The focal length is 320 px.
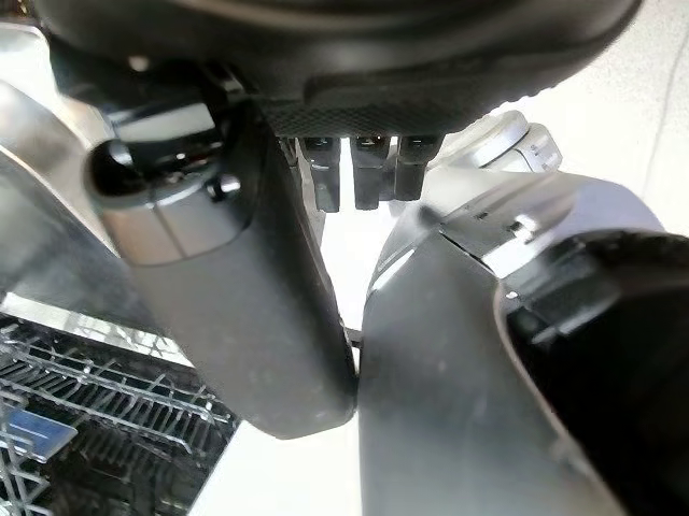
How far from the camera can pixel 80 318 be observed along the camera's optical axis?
682mm

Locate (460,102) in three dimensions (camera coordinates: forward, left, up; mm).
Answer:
(62, -22, 32)

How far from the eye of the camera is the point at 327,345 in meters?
0.077

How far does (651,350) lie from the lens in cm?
5.6

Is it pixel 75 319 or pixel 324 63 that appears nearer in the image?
pixel 324 63

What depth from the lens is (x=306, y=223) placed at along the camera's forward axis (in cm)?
6.9

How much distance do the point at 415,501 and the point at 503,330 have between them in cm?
3.9

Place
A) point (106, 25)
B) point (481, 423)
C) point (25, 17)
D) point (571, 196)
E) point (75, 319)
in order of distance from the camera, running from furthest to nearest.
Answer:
1. point (75, 319)
2. point (25, 17)
3. point (571, 196)
4. point (481, 423)
5. point (106, 25)

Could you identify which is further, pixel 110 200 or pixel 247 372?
pixel 247 372

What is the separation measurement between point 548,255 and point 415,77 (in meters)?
0.049

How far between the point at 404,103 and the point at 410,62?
1.1cm

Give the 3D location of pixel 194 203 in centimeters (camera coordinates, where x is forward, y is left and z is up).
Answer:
(4.9, 2.2, 1.0)

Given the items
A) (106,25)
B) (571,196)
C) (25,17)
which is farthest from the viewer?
(25,17)

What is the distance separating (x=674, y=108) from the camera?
559 mm

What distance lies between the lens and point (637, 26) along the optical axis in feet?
1.753

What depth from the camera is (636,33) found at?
21.17 inches

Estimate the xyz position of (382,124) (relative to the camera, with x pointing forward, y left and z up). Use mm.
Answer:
(70, -9, 31)

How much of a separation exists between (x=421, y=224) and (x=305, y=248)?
65mm

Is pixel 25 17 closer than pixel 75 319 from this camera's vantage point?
Yes

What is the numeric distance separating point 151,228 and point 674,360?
0.282 ft

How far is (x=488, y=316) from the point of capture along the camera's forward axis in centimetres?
6.8

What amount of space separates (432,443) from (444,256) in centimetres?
4.6

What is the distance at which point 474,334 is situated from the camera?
6.8 cm
